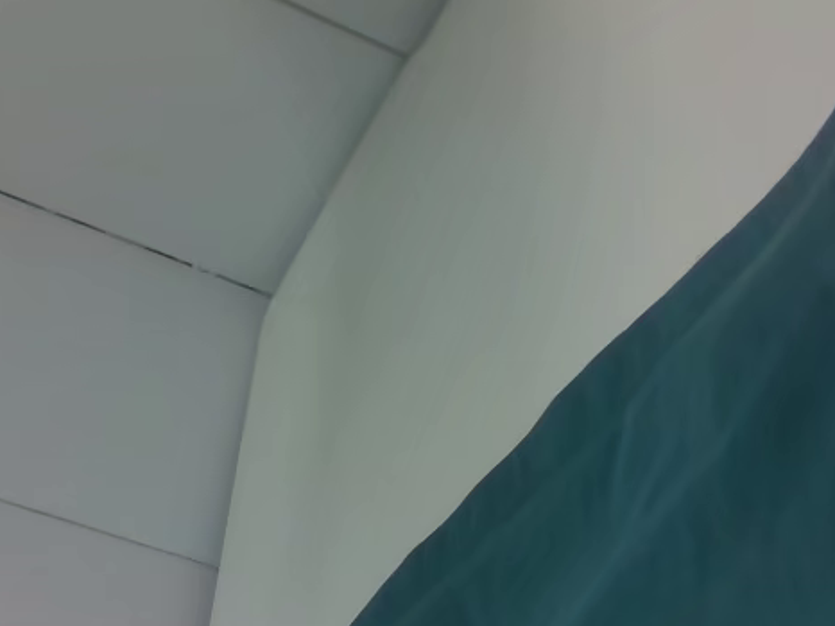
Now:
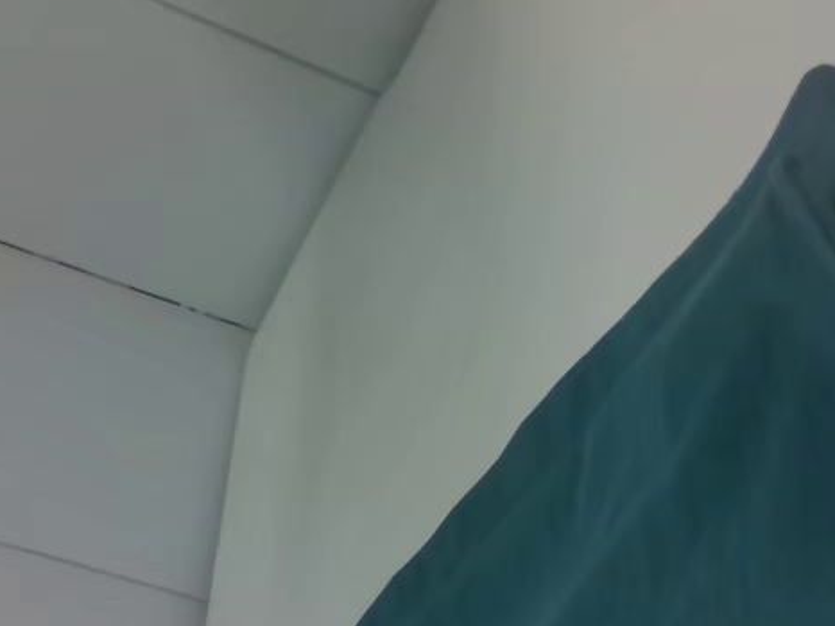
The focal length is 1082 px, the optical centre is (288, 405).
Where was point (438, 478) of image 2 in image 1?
[463, 451]
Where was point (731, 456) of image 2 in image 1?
[788, 440]
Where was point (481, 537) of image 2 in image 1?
[509, 513]
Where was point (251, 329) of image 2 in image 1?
[268, 294]
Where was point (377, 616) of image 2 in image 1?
[396, 589]
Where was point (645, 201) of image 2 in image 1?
[696, 172]
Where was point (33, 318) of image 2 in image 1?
[46, 276]
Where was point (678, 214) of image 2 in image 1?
[732, 186]
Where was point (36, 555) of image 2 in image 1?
[46, 515]
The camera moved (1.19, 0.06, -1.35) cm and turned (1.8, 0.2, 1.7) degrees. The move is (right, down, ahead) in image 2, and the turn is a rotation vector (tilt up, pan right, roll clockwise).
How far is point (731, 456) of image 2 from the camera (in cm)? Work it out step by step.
Match in image 1: (788, 440)
Lens distortion: small
Without the rotation = (788, 440) rotated by (-1.8, -0.2, -1.7) degrees = (785, 459)
Shift in x = 785 - 731 = 54 px
Pixels from centre = 785 - 288 = 497 px
Depth = (focal length * move right - pixels from centre * move ahead) / shift = (1082 * 1.19 - 497 * (-1.35)) / 54 = (1287.58 - (-670.95)) / 54 = 1958.53 / 54 = 36.3 cm
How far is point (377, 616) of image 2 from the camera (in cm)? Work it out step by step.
Match in image 1: (396, 589)
Lens distortion: small
Without the rotation = (396, 589) rotated by (-1.8, -0.2, -1.7) degrees = (399, 621)
Shift in x = 399 - 377 = 22 px
Pixels from centre = 399 - 288 = 111 px
Depth = (focal length * move right - pixels from centre * move ahead) / shift = (1082 * 1.19 - 111 * (-1.35)) / 22 = (1287.58 - (-149.85)) / 22 = 1437.43 / 22 = 65.3 cm
